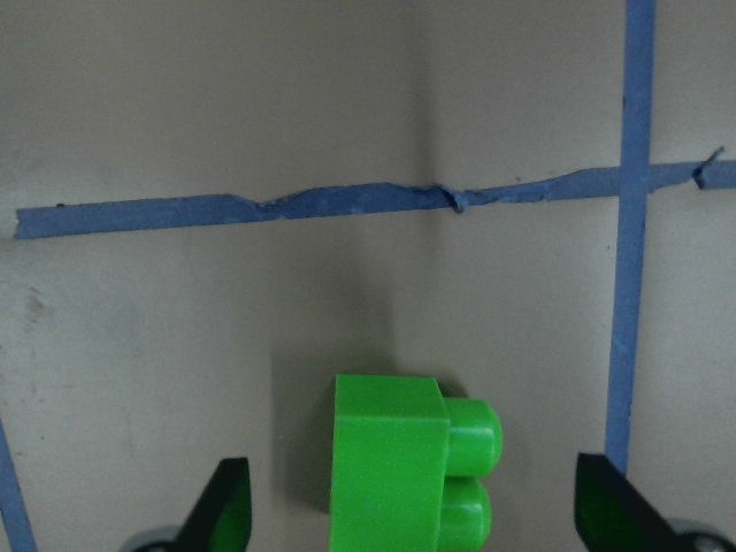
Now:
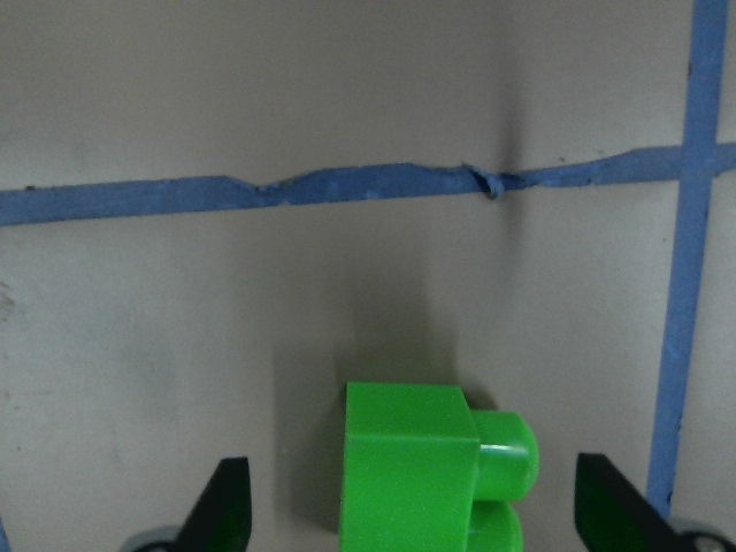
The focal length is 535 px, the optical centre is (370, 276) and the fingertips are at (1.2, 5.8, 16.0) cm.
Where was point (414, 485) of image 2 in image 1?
[394, 463]
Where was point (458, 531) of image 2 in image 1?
[433, 505]
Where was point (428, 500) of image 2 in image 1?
[407, 477]
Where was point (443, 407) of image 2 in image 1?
[419, 395]
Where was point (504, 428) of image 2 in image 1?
[472, 413]
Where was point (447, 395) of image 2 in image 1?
[423, 384]
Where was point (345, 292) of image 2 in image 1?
[333, 296]
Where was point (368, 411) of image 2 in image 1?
[354, 398]
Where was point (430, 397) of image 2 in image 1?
[408, 386]
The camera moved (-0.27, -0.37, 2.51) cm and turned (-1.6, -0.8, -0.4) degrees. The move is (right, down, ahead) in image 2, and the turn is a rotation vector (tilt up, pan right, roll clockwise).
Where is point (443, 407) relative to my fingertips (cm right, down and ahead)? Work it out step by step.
In image 1: (419, 395)
Lens distortion: small
Corrected for the turn = (419, 395) rotated by (1.6, 0.8, 0.4) degrees = (425, 380)
Shift in y = 380 - 407 = -27 px
Pixels from centre = 380 - 276 = 104 px
Depth = (focal length * move down - pixels from centre * move ahead) / shift = (535 * (-0.37) - 104 * 2.51) / (-27) = (-197.95 - 261.04) / (-27) = -458.99 / (-27) = 17.0 cm
Right of the camera = (x - centre x) * depth / focal length = (443 - 370) * 17.0 / 535 = 2.3 cm
Down from the camera = (y - centre y) * depth / focal length = (407 - 276) * 17.0 / 535 = 4.2 cm
From the fingertips = (right, down, depth) - fingertips = (2.3, 4.2, 17.0) - (1.2, 5.8, 16.0) = (1.1, -1.6, 1.0) cm
Between the fingers? maybe
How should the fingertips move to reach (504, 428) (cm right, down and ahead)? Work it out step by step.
In image 1: (472, 413)
Lens distortion: small
Corrected for the turn = (472, 413) rotated by (1.6, 0.8, 0.4) degrees = (478, 398)
Shift in y = 398 - 428 = -30 px
Pixels from centre = 398 - 276 = 122 px
Depth = (focal length * move down - pixels from centre * move ahead) / shift = (535 * (-0.37) - 122 * 2.51) / (-30) = (-197.95 - 306.22) / (-30) = -504.17 / (-30) = 16.8 cm
Right of the camera = (x - centre x) * depth / focal length = (504 - 370) * 16.8 / 535 = 4.2 cm
Down from the camera = (y - centre y) * depth / focal length = (428 - 276) * 16.8 / 535 = 4.8 cm
From the fingertips = (right, down, depth) - fingertips = (4.2, 4.8, 16.8) - (1.2, 5.8, 16.0) = (3.0, -1.0, 0.8) cm
Between the fingers? maybe
